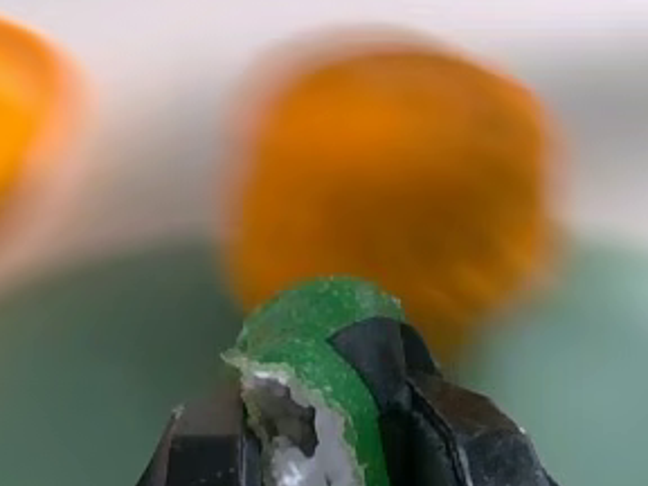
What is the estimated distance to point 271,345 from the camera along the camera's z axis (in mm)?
87

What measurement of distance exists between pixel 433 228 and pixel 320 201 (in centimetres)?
2.2

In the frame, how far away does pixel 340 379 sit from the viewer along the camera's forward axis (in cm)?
8.2

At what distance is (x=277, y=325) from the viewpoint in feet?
0.31

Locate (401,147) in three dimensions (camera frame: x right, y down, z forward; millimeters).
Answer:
(14, -17, 167)

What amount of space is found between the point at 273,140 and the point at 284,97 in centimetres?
1.1

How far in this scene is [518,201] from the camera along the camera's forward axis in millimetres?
176

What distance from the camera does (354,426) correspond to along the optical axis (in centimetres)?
7.7

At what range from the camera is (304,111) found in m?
0.17

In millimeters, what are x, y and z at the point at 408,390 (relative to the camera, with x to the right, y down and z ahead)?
(8, 14, 86)

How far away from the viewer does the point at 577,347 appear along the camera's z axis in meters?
0.20

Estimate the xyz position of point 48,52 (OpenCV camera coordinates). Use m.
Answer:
(-0.094, -0.065, 0.303)

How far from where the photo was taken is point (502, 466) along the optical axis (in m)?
0.07

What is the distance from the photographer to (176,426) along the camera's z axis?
7.8 centimetres
